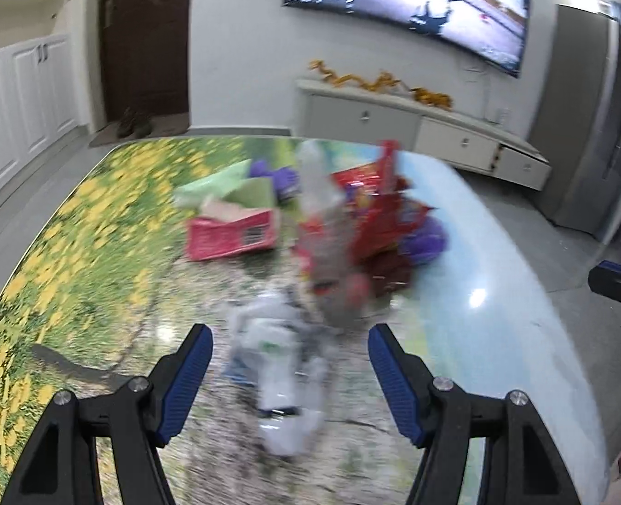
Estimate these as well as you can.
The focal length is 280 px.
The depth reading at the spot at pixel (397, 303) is 210 millimetres.
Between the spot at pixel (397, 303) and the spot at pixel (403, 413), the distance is 142 millimetres.
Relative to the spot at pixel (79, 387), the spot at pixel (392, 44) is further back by 1081 millimetres.
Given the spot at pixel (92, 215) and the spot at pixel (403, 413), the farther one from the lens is the spot at pixel (92, 215).
